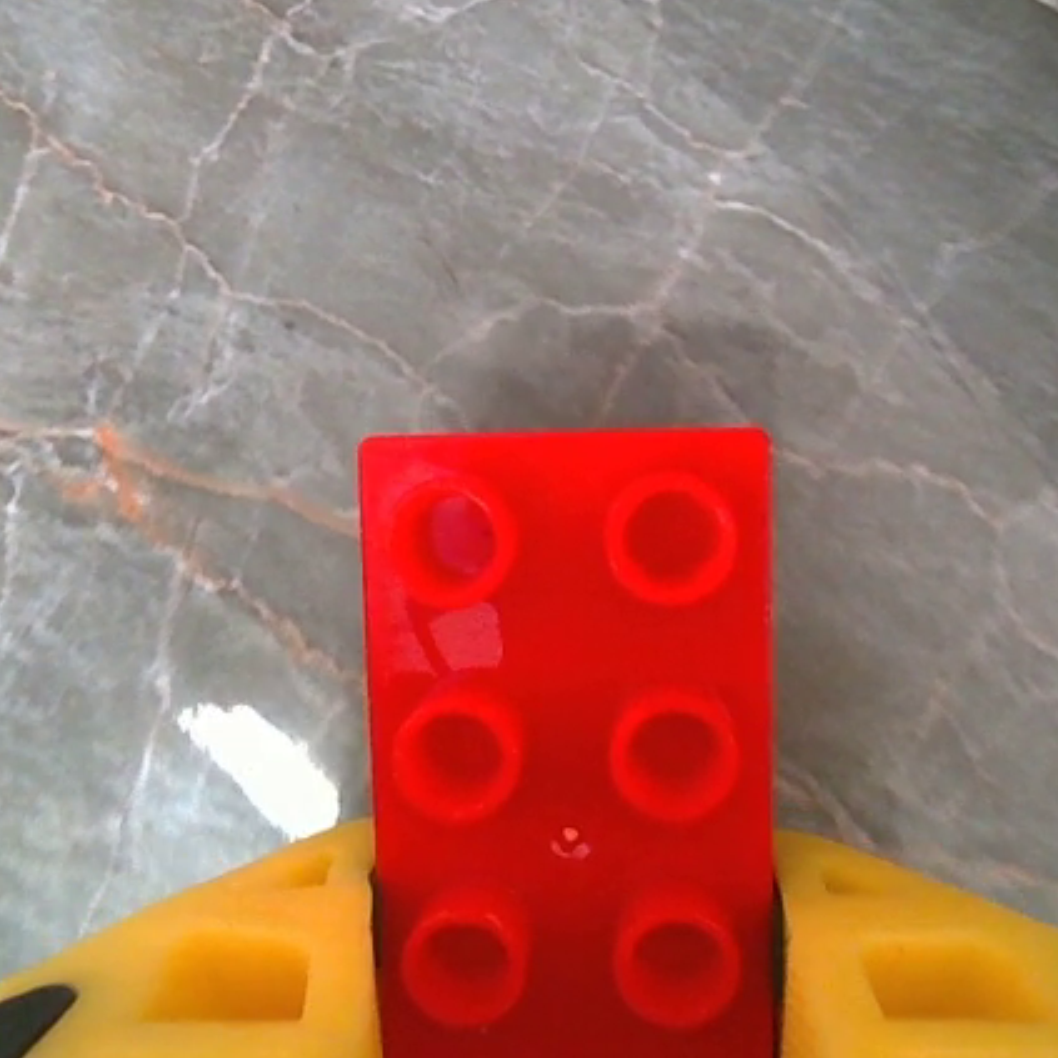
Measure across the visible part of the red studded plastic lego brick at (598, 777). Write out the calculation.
Actual size ≈ 3.0 cm
Endpoints: (376, 779), (769, 776)
Apparent size = sqrt((769 - 376)^2 + (779 - 776)^2) = 393 px
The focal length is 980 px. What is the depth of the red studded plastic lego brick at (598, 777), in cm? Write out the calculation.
Depth = focal length * actual size / apparent size = 980 * 3.0 / 393 = 7.5 cm
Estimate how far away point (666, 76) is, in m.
0.094
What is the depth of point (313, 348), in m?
0.098
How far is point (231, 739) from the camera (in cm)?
10.2
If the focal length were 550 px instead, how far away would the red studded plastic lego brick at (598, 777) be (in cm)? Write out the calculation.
Depth = focal length * actual size / apparent size = 550 * 3.0 / 393 = 4.2 cm
